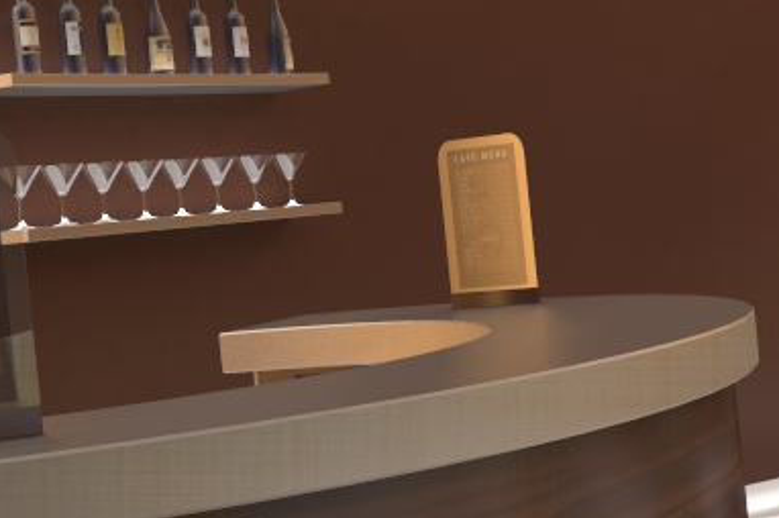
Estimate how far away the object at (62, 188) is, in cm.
515.0
